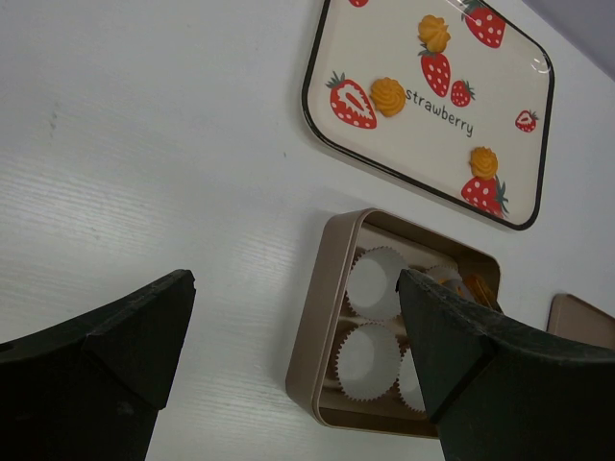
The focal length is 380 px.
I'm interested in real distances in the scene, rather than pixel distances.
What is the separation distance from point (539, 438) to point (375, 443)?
14.03 inches

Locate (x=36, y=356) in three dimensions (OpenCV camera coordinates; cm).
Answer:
(-4.8, 2.1, 6.6)

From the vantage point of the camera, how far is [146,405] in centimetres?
10.6

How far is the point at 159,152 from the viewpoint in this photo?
0.985 ft

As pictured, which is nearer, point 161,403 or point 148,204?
point 161,403

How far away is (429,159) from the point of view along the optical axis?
16.67 inches

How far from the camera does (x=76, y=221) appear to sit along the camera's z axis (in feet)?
0.89

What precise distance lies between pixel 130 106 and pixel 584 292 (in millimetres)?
628

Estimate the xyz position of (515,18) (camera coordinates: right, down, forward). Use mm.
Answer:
(285, -301, 515)

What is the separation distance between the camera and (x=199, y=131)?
12.41 inches

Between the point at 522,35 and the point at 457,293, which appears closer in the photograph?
the point at 457,293

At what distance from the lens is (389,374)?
0.35 metres

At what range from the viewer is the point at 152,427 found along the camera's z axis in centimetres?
11.1

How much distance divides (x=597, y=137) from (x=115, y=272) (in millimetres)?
699

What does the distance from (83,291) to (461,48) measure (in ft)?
1.58

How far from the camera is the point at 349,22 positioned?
0.39 meters

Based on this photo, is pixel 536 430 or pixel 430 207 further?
pixel 430 207
